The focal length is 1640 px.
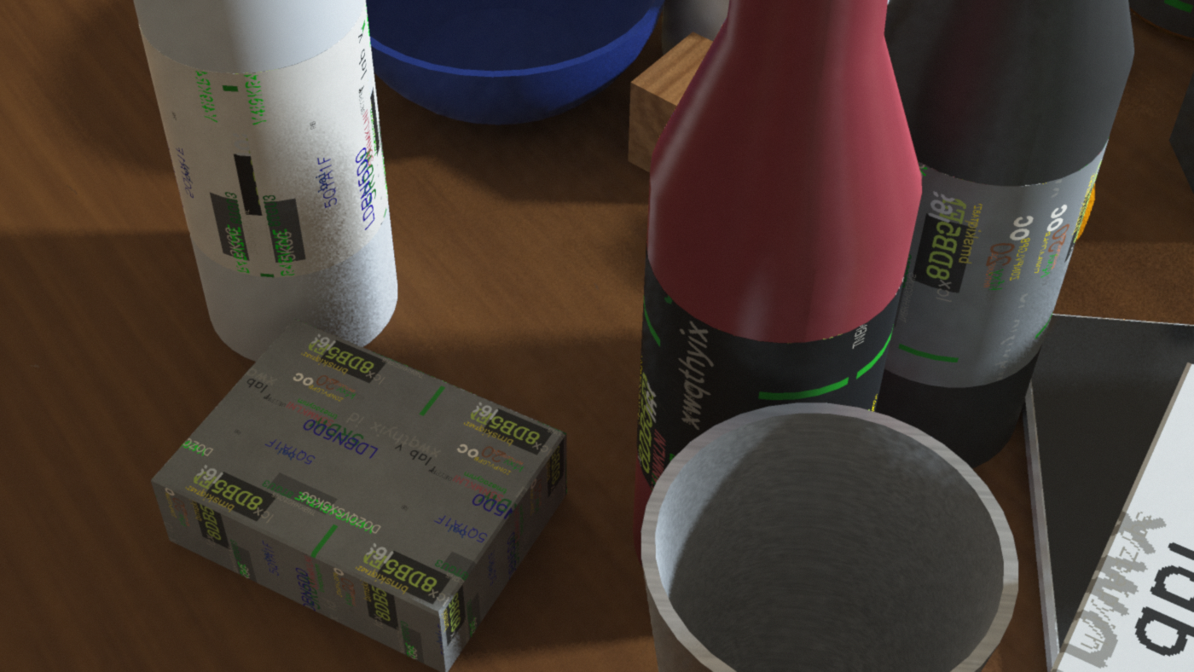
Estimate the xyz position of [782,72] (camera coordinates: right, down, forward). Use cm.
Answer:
(3.7, -5.2, 32.3)

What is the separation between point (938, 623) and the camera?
14.82 inches

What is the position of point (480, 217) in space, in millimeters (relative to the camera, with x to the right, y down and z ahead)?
(-39, -40, 551)

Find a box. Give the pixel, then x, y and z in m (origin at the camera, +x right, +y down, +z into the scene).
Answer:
(365,491), at (-0.062, 0.042, 0.438)

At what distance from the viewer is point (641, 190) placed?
56.1 cm

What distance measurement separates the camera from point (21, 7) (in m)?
0.625

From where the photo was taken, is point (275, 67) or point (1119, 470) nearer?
point (275, 67)

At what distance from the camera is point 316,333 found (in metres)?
0.475

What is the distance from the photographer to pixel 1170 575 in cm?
26.1

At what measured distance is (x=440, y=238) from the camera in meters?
0.544

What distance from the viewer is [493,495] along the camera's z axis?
43.7cm

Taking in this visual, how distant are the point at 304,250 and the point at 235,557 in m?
0.089

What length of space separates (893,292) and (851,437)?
3.4 cm

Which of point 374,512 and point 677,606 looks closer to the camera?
point 677,606

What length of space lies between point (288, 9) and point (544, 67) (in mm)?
135

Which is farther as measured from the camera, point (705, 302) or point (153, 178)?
point (153, 178)

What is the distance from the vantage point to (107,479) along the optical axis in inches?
18.74

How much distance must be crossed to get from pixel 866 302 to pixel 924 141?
5.7 cm
